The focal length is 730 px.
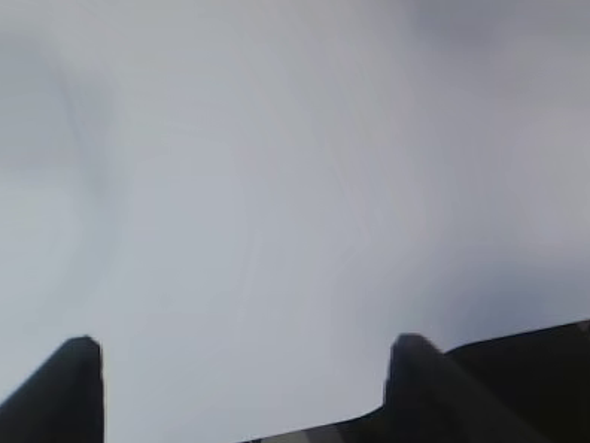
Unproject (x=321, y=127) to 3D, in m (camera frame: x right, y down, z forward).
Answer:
(0.012, -0.044, 0.340)

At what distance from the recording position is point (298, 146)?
0.34 meters

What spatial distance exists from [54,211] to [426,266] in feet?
0.58

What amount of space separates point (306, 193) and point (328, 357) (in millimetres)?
79

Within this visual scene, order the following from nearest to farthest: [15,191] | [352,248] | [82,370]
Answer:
[82,370] < [15,191] < [352,248]

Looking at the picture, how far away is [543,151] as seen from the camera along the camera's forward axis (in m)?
0.36

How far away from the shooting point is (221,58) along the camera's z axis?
1.082 ft

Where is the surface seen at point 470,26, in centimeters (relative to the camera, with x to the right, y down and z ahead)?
(8.0, -9.0, 34.5)

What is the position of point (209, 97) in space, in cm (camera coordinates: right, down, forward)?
(-3.9, -5.7, 33.1)

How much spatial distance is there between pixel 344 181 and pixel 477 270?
7.7 centimetres

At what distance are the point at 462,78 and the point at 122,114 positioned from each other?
15.8 centimetres

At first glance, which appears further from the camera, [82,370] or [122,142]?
[122,142]

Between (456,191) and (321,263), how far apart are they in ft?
0.24

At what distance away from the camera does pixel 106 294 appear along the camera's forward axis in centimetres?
33.4

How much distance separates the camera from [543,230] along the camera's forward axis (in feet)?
1.18

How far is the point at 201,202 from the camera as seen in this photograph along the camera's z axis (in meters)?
0.34

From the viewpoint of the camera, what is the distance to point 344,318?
352 mm

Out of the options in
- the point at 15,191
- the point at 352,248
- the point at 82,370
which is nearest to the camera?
the point at 82,370

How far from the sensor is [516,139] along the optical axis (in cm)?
35.4

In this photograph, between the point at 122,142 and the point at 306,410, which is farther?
the point at 306,410

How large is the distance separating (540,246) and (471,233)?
3.4 cm

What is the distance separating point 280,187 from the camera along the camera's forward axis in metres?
0.34

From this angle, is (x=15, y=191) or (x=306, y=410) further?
(x=306, y=410)
